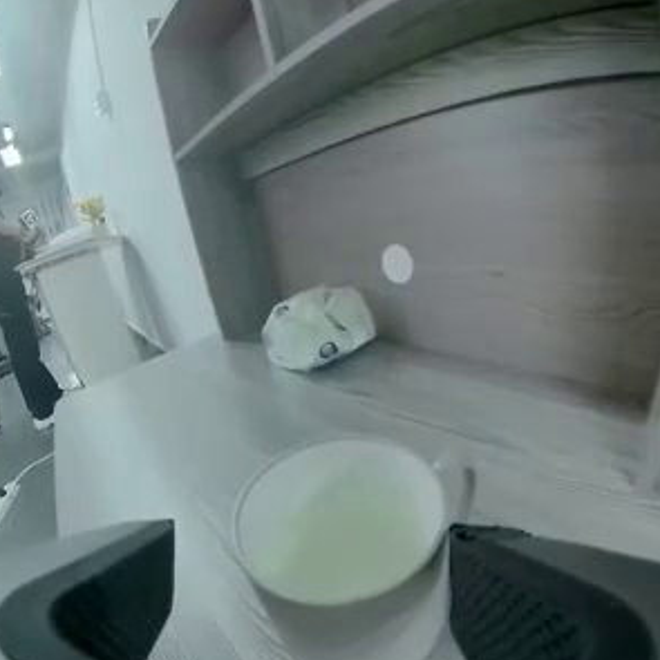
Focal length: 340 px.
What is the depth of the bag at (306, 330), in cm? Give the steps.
Real span ≈ 15.7 cm
Endpoints: (264, 348), (368, 306)
Span in pixels = √((368 − 264)² + (348 − 306)²) = 112 px
Depth = focal length × real span ÷ span in pixels = 340 × 15.7 ÷ 112 = 47.7 cm
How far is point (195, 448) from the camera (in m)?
0.341
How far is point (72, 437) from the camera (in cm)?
40.8
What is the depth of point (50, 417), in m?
1.526
